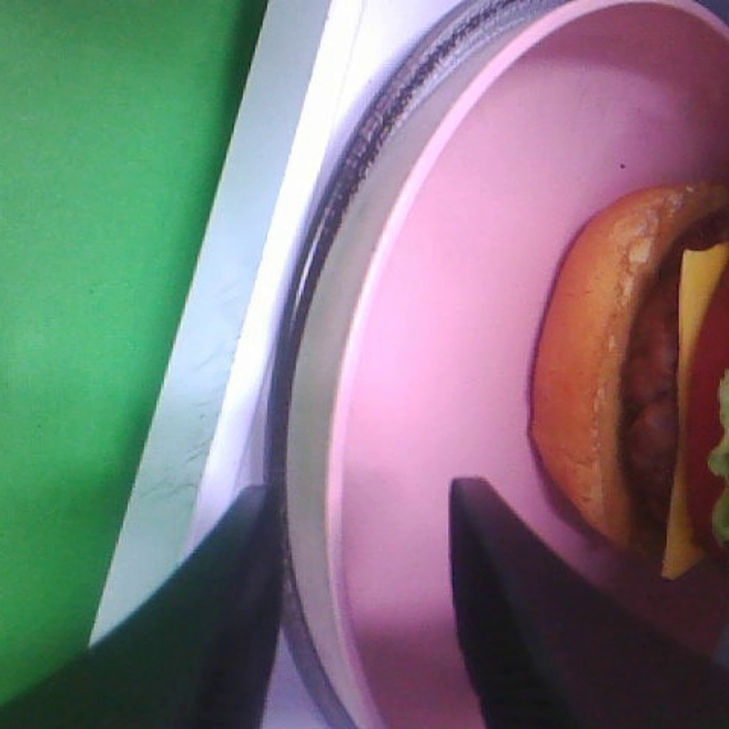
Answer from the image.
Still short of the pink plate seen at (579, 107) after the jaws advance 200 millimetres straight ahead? No
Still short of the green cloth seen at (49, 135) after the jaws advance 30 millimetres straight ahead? Yes
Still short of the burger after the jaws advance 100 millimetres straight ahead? No
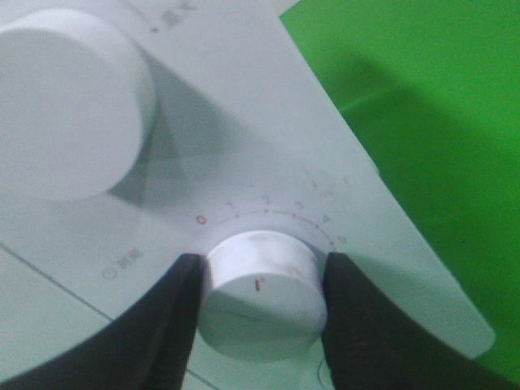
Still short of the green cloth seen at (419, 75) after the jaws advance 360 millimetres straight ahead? No
